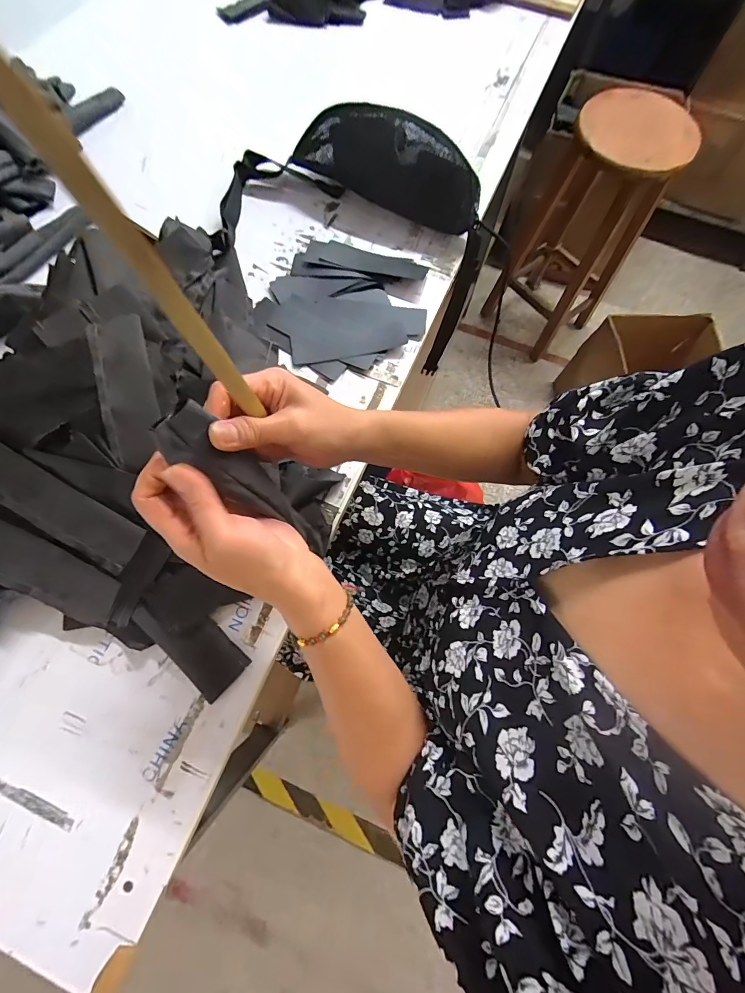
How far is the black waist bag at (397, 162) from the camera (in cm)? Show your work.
Edge pixels: (314, 119), (479, 203)
Physical span ~ 26.4 cm
Span in pixels = sqrt((479 - 314)**2 + (203 - 119)**2) = 185 px
Focal length ~ 390 px
Distance from the camera = focal length * physical span / span in pixels = 390 * 26.4 / 185 = 55.7 cm
